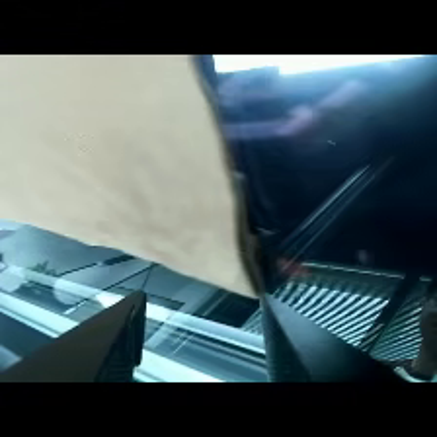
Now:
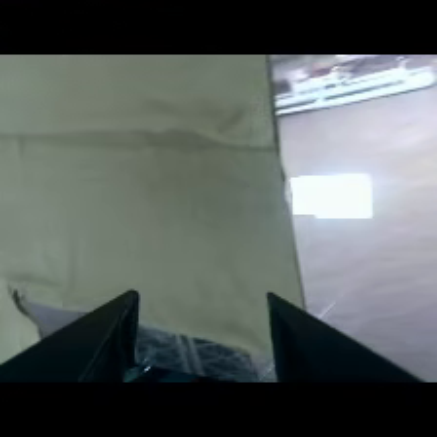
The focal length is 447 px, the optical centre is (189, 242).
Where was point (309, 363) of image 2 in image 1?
on the gripper
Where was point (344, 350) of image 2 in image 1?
on the gripper
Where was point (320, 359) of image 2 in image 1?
on the gripper
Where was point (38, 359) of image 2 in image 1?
on the gripper
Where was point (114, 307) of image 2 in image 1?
on the gripper
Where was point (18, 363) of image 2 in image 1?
on the gripper
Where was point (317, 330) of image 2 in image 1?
on the gripper
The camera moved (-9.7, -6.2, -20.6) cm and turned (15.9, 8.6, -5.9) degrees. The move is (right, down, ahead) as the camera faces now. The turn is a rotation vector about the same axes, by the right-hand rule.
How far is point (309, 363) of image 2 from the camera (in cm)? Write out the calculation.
In image 1: it moves with the camera, so can't triangulate
Estimated depth: about 11.7 cm
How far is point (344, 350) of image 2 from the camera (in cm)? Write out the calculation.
In image 1: it moves with the camera, so can't triangulate
Estimated depth: about 11.4 cm
